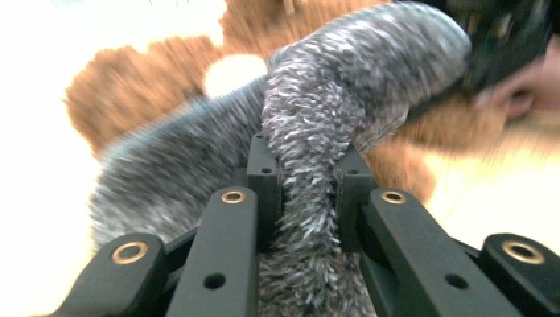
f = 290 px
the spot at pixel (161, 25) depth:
0.442 metres
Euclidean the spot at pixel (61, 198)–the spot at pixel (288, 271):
0.220 metres
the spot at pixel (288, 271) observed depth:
0.084 metres
